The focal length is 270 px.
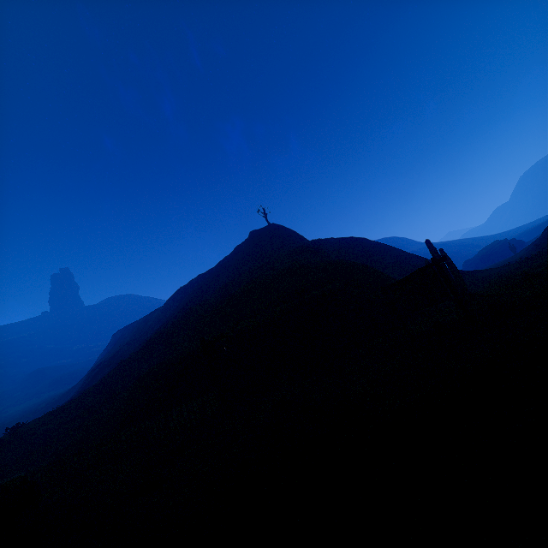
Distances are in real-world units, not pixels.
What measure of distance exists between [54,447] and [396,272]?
33.0 meters

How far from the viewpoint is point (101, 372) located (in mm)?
42094

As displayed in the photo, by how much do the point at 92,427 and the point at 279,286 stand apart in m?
14.5

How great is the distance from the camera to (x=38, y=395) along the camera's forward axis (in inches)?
3051

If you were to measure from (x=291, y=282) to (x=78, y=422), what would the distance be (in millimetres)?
19481

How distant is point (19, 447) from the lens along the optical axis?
65.2 feet

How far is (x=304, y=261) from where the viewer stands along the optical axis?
2202cm

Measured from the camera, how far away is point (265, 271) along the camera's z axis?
2711 cm

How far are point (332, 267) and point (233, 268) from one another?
23.8 m

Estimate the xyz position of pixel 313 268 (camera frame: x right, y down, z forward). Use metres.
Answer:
(2.89, -0.40, 19.91)

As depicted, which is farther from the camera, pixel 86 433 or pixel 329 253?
pixel 329 253

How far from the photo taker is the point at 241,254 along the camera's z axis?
4312 cm

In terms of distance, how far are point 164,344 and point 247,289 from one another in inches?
440

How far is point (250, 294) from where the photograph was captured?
1975 cm

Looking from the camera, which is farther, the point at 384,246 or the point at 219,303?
the point at 384,246

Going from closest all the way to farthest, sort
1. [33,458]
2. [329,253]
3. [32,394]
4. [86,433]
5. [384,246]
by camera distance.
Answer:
[86,433] → [33,458] → [329,253] → [384,246] → [32,394]

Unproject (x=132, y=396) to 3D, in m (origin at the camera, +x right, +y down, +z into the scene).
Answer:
(-8.37, 7.21, 16.19)

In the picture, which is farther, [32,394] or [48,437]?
[32,394]

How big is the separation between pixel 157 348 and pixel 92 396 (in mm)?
6781

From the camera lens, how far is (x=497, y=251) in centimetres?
7181

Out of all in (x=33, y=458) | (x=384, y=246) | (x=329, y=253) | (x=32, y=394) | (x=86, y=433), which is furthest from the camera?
(x=32, y=394)

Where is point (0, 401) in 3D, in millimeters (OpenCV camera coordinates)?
(-77629, 36081, 77750)

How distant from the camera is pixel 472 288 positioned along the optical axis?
20.6 metres
